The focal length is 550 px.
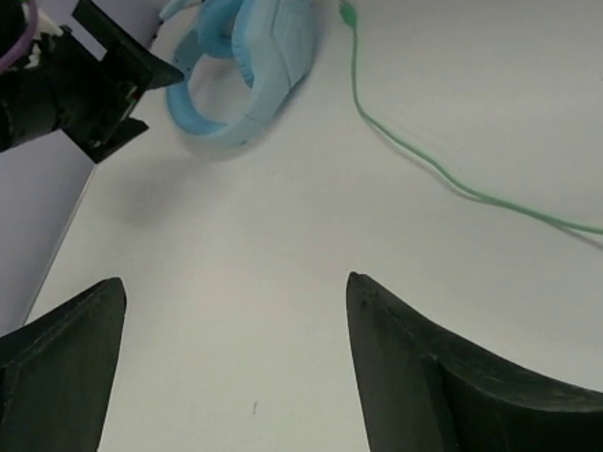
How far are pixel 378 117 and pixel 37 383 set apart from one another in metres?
0.47

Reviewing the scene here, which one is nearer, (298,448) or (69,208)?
(298,448)

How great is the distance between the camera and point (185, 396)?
1.680 ft

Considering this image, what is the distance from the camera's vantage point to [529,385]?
3.09 inches

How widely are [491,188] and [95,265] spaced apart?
1.602 feet

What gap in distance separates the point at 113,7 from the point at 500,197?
69.4 centimetres

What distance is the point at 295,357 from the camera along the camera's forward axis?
0.46 m

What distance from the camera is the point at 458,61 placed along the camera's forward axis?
1.637ft

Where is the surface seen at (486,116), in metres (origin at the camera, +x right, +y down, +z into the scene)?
(0.151, -0.090, 0.460)

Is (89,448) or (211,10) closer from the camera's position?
(89,448)

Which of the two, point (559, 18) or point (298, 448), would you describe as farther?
point (559, 18)

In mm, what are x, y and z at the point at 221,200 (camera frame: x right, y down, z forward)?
(-89, -28, 600)

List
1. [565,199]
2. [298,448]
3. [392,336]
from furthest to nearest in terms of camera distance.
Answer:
[298,448] > [565,199] > [392,336]

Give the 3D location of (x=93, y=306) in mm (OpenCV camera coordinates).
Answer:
(-46, 18, 118)

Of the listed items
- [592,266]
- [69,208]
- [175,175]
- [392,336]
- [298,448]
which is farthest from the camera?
[69,208]

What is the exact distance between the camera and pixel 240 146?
62.1 centimetres

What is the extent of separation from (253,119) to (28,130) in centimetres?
23.4

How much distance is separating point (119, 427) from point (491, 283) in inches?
15.25

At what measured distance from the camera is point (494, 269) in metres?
0.40

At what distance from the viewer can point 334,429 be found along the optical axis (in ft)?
1.38

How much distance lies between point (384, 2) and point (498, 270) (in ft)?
1.09

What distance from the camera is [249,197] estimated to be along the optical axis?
576 mm

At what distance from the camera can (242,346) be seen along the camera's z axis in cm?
50.0
